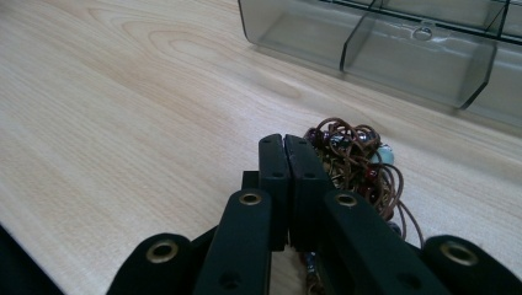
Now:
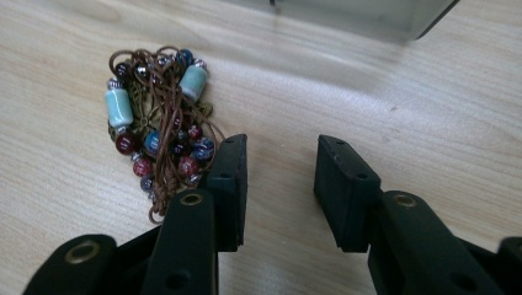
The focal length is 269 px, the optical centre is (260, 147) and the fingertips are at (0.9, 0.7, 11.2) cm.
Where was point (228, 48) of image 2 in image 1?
[407, 138]
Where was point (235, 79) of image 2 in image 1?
[417, 166]
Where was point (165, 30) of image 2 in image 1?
[343, 112]
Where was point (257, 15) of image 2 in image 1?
[434, 114]
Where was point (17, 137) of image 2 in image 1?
[185, 177]
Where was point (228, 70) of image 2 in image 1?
[408, 157]
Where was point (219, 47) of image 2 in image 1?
[398, 135]
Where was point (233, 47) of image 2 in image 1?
[412, 138]
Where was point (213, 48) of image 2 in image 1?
[391, 135]
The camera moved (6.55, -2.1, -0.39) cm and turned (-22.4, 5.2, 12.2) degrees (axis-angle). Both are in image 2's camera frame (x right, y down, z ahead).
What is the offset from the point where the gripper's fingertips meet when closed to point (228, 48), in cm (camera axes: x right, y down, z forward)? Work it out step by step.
Same point in image 1: (407, 138)
Lens distortion: small
With the camera's turn undone = (407, 138) rotated by (22.4, -5.2, -12.2) degrees = (374, -3)
Parallax in x = 374 - 228 = 146 px
Pixels from centre = 374 - 260 = 114 px
Depth = (focal length * move right - pixels from centre * move ahead) / parallax = (269 * 6.55 - 114 * (-0.39)) / 146 = (1761.95 - (-44.46)) / 146 = 1806.41 / 146 = 12.4 cm
Right of the camera = (x - centre x) * depth / focal length = (228 - 260) * 12.4 / 269 = -1.5 cm
Down from the camera = (y - centre y) * depth / focal length = (48 - 147) * 12.4 / 269 = -4.6 cm
Offset = (right, down, depth) - fingertips = (-1.5, -4.6, 12.4) - (0.9, 0.7, 11.2) = (-2.4, -5.3, 1.2) cm
Between the fingers? no
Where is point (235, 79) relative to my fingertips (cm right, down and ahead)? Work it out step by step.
Same point in image 1: (417, 166)
Lens distortion: small
With the camera's turn undone = (417, 166) rotated by (22.4, -5.2, -12.2) degrees = (385, 27)
Parallax in x = 385 - 235 = 150 px
Pixels from centre = 385 - 260 = 125 px
Depth = (focal length * move right - pixels from centre * move ahead) / parallax = (269 * 6.55 - 125 * (-0.39)) / 150 = (1761.95 - (-48.75)) / 150 = 1810.7 / 150 = 12.1 cm
Right of the camera = (x - centre x) * depth / focal length = (235 - 260) * 12.1 / 269 = -1.1 cm
Down from the camera = (y - centre y) * depth / focal length = (79 - 147) * 12.1 / 269 = -3.1 cm
Offset = (right, down, depth) - fingertips = (-1.1, -3.1, 12.1) - (0.9, 0.7, 11.2) = (-2.0, -3.8, 0.9) cm
Between the fingers? no
